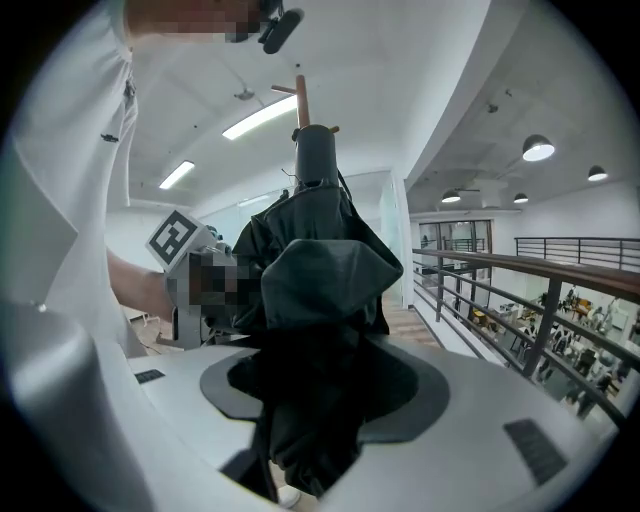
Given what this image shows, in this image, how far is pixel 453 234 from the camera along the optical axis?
16.572ft

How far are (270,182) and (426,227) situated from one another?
5.709m

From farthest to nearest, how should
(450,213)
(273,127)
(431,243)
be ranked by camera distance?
(431,243), (450,213), (273,127)

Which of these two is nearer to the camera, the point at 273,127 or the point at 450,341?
the point at 450,341

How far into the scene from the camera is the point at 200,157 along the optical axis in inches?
90.05

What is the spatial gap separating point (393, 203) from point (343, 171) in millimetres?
1069

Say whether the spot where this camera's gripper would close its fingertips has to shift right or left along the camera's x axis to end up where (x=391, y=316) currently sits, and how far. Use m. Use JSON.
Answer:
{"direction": "right", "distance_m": 1.085}

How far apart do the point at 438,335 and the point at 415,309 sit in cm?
85.7

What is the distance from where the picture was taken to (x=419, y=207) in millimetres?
4579

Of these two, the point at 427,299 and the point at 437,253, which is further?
the point at 427,299

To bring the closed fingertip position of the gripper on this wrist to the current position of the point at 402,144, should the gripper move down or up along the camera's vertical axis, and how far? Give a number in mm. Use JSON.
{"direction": "up", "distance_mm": 1939}

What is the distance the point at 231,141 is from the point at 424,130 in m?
3.092

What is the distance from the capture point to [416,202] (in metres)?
4.556

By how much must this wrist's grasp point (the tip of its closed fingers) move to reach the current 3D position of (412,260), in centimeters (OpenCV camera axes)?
(146.4, 2.2, 218.0)

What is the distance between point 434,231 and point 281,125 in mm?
6156

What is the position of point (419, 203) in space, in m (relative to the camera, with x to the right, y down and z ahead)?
(3.274, -1.805, 4.539)

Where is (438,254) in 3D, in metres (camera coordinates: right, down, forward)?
(1.392, -0.018, 1.585)

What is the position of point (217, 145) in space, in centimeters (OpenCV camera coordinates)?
(-203.0, -210.6, 213.6)

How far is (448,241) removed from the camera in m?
5.139

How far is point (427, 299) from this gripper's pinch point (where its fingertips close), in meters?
2.729

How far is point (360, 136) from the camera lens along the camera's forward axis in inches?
89.15

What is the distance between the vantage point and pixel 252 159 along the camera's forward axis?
271.0cm

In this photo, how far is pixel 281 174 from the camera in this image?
2.695m

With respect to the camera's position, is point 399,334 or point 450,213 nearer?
point 399,334

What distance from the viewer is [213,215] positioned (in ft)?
10.724

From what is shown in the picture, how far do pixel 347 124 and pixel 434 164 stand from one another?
3352 millimetres

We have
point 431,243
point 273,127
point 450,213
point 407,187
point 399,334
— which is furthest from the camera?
point 431,243
